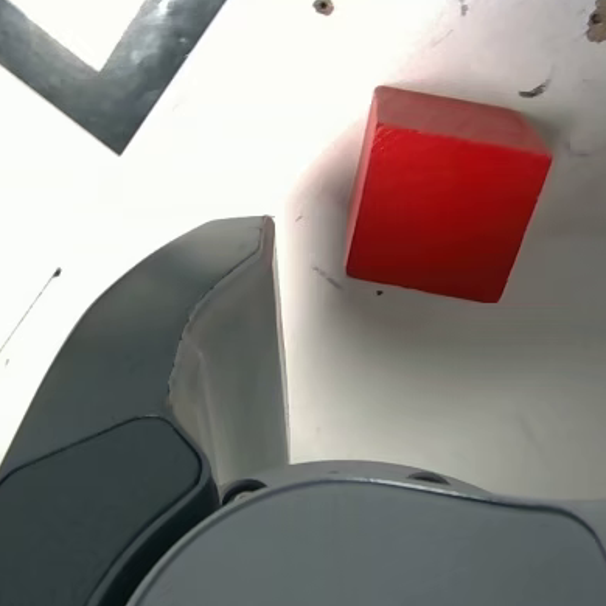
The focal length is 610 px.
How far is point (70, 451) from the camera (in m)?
0.072
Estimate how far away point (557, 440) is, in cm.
22.0
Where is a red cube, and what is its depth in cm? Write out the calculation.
Location: (445, 193)
Edges: (357, 179), (532, 213)
Apparent span = √((532 − 357)² + (213 − 179)²) = 178 px
Physical span ≈ 4.1 cm
Distance = focal length × physical span ÷ apparent span = 610 × 4.1 ÷ 178 = 14.1 cm
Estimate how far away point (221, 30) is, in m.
0.167
